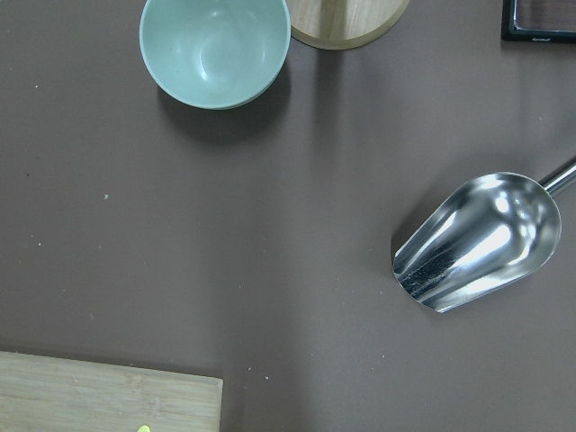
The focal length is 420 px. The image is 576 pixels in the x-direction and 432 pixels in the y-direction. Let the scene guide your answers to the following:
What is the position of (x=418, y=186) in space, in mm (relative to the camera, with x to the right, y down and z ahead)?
(125, -27, 400)

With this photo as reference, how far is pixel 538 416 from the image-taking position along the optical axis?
15.39 inches

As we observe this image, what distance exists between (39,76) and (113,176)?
13.1 cm

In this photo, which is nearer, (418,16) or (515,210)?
(515,210)

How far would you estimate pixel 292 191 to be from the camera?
409 mm

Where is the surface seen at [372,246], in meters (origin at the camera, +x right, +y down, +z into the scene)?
(0.080, 0.031, 0.403)

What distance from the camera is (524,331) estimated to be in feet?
1.287

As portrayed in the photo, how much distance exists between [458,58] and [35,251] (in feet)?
1.524

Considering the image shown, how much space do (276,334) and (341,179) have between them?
16.5 centimetres

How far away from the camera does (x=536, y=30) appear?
1.253 feet

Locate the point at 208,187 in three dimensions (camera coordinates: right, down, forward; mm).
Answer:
(-81, -27, 415)

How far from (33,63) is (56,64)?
2.5 cm

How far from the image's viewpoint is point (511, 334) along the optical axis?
39.3 cm

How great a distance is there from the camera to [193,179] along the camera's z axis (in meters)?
0.416

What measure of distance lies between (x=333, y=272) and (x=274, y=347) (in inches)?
3.72

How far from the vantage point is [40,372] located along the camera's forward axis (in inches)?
16.41

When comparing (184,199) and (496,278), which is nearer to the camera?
(496,278)

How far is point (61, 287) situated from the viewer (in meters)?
0.428

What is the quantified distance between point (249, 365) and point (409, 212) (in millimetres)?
217

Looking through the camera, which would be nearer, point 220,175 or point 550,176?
point 550,176

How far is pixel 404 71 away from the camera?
40.0 cm
